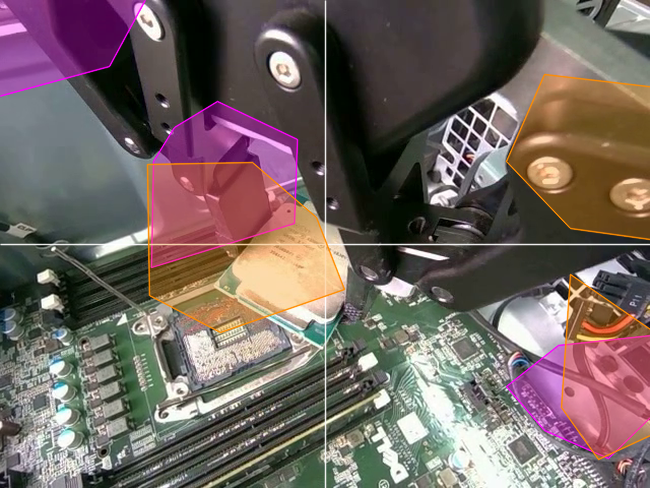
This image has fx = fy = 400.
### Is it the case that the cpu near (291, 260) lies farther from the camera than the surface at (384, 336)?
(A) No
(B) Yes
A

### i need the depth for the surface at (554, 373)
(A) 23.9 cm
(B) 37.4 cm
A

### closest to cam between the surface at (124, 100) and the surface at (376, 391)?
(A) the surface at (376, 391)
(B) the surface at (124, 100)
B

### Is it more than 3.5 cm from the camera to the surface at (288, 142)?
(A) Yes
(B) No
A

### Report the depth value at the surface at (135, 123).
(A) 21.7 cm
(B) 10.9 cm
B

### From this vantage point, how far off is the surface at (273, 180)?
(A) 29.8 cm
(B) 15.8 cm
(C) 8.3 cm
A

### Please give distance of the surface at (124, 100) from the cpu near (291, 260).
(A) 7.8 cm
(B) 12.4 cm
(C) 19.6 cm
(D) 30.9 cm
A

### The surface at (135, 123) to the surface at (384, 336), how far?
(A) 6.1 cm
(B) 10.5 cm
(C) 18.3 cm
C

